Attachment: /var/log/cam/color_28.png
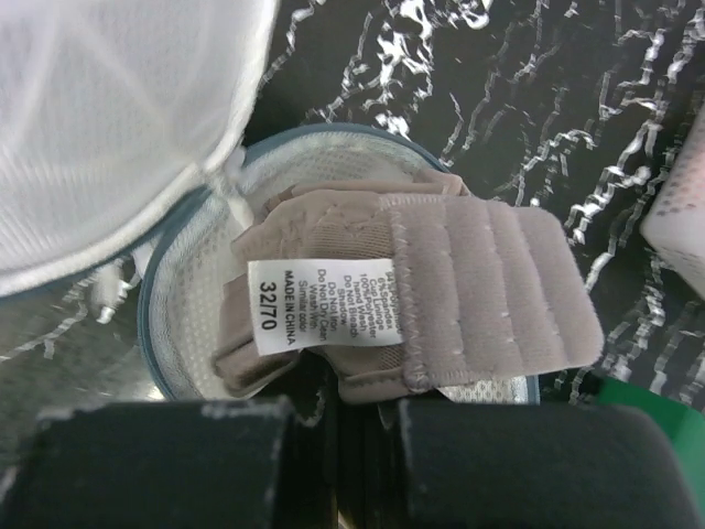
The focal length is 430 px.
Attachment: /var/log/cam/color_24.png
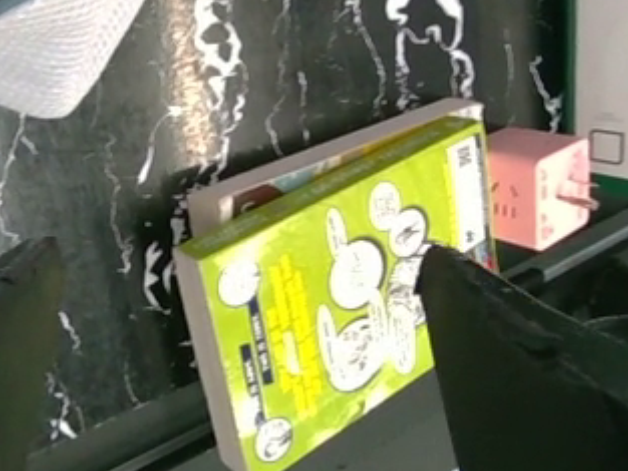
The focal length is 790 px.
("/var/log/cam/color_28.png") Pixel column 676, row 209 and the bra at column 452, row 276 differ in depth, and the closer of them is the bra at column 452, row 276.
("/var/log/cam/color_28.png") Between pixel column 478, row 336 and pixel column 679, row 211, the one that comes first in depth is pixel column 478, row 336.
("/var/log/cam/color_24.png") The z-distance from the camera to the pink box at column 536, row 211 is 19.2 inches.
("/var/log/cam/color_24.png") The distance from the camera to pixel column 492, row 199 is 20.0 inches.
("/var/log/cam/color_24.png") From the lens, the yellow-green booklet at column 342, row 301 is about 16.3 inches away.
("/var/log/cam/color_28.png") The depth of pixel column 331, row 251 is 3.4 inches.
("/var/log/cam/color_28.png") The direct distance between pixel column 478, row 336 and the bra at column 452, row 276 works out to 0.5 inches.
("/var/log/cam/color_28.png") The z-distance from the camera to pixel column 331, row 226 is 3.5 inches.
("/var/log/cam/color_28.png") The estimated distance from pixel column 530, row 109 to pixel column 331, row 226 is 12.6 inches.
